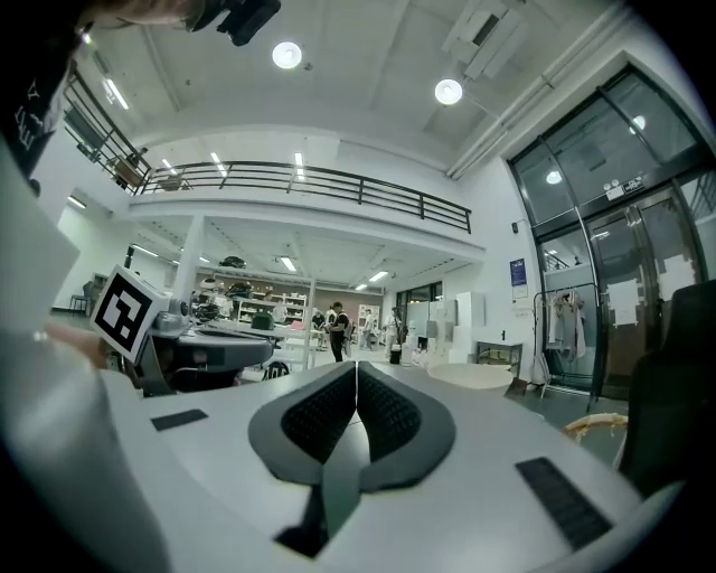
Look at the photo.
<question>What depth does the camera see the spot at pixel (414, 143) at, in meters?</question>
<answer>Depth: 3.312 meters.</answer>
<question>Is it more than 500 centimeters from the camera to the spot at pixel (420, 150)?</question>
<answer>Nope.</answer>
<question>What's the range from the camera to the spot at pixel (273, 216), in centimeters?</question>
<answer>Its depth is about 223.4 centimeters.</answer>
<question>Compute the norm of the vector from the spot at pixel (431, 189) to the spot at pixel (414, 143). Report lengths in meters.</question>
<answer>About 1.284 meters apart.</answer>
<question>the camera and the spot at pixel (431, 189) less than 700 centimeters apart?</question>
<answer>Yep.</answer>
